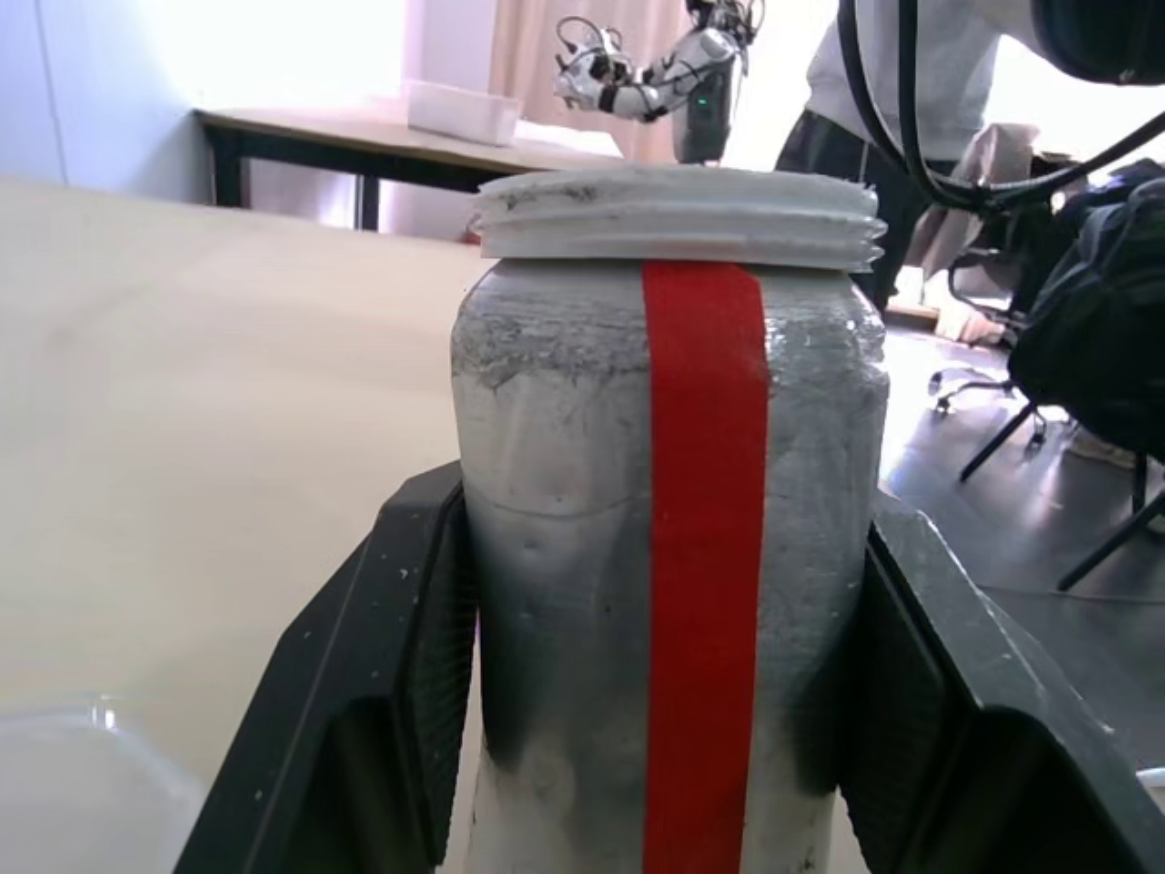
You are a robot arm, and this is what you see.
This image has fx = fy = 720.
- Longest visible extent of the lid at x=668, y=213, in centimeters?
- ~4 centimetres
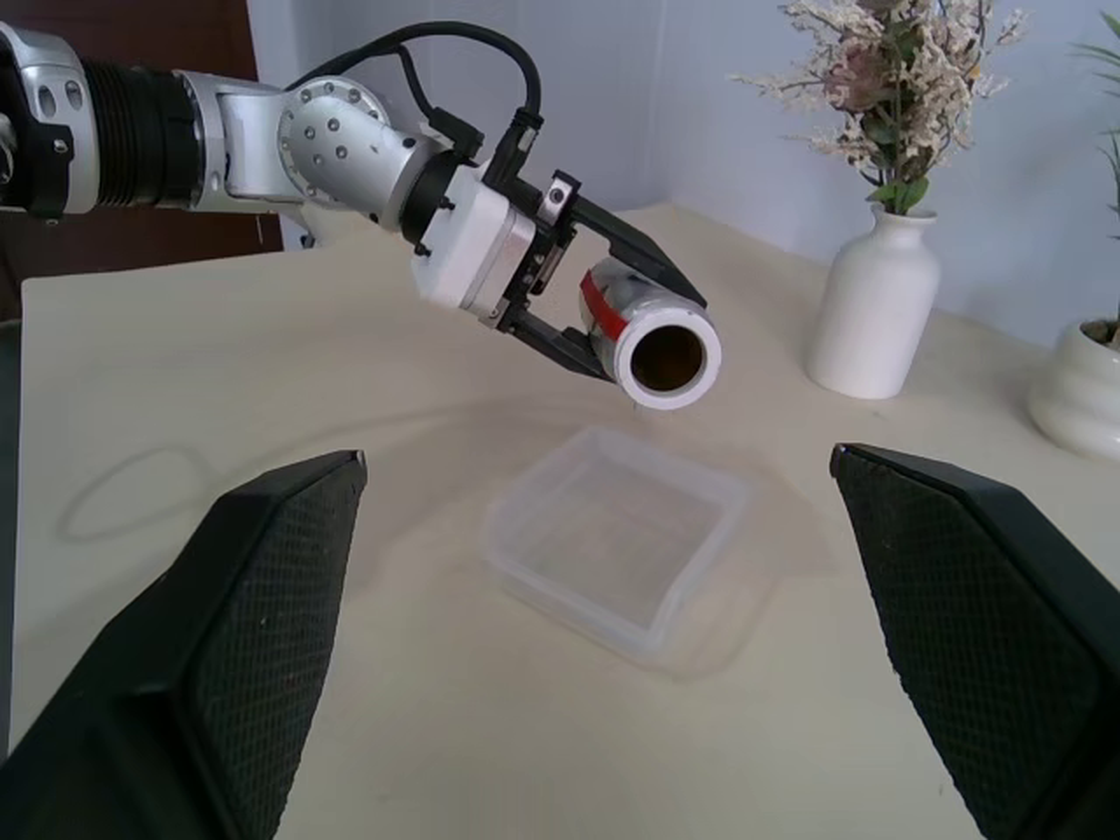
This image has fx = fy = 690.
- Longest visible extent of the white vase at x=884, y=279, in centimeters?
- ~14 centimetres
